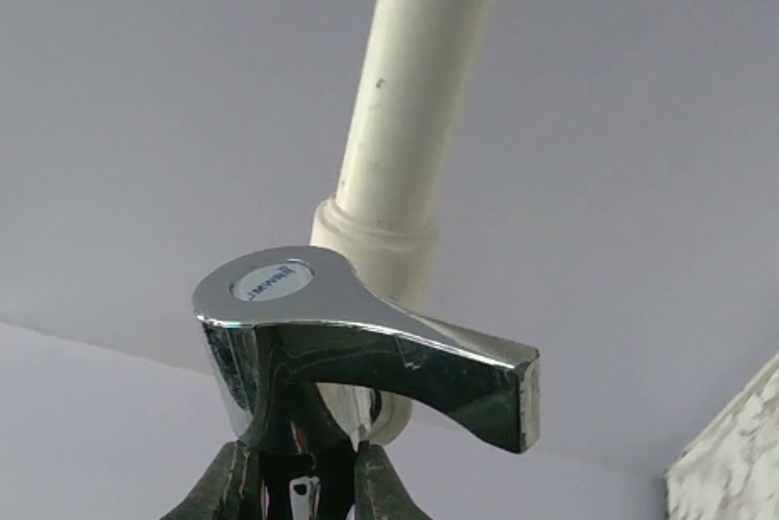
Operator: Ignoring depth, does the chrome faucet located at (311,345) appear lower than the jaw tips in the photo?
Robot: No.
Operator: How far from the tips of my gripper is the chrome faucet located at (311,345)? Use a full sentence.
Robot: Distance from the claw tips to the chrome faucet located at (311,345) is estimated at 35 millimetres.
